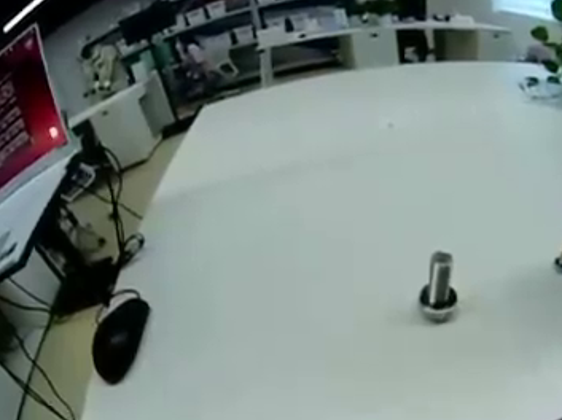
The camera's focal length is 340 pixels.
What is the depth value of the white table seen at x=319, y=199 in inches?
Answer: about 19.4 inches
the depth at the spot at x=489, y=23 in inches?
Answer: about 132.5 inches
What's the distance to the spot at x=414, y=53 from the camera position in inches?
Answer: about 154.4 inches
How much distance lies between the white table seen at x=319, y=199 and the spot at x=102, y=400, point to point in inches?
Answer: about 15.5 inches
Are the camera and the spot at x=548, y=299 separated by more than 5 inches? Reply YES or NO.
Answer: YES
is the spot at x=281, y=177 closer than 50 inches to the camera
Reply YES or NO.
Answer: YES
What distance separates the spot at x=281, y=177 from the spot at x=225, y=334 in inches?
Answer: about 12.3 inches
i need the depth for the spot at x=102, y=400
Use inches.
Answer: about 11.9 inches
